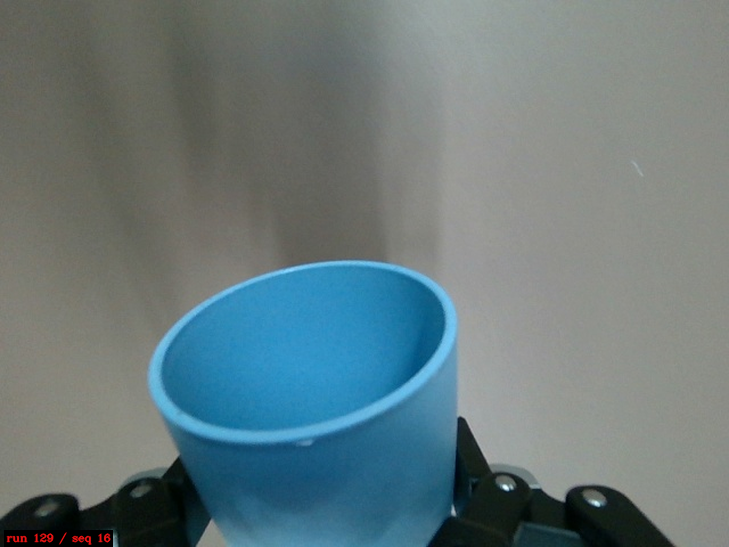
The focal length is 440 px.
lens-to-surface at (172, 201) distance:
26.1 cm
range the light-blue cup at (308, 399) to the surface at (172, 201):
16.6 cm
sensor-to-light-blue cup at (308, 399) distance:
15.7 cm
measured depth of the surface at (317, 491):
8.9 cm
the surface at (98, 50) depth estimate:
24.5 cm
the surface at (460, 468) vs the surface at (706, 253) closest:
the surface at (460, 468)
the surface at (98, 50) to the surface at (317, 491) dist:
27.1 cm
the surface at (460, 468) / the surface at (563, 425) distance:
18.0 cm
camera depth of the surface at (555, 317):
26.6 cm
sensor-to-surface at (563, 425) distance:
27.4 cm
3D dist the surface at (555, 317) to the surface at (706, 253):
9.3 cm
